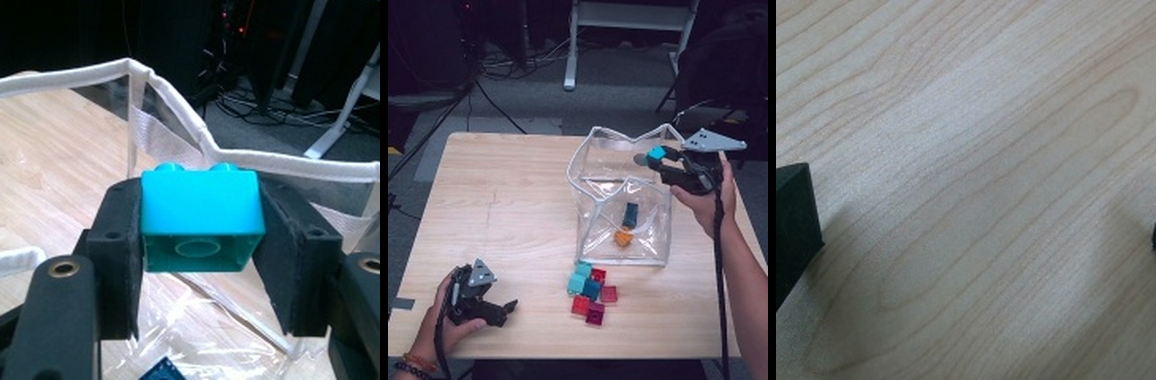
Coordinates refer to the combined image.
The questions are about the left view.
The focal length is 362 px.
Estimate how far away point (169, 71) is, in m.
1.574
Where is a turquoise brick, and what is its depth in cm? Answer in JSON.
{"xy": [200, 220], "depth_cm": 9.5}
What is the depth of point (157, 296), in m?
0.337
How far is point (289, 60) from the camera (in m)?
1.967
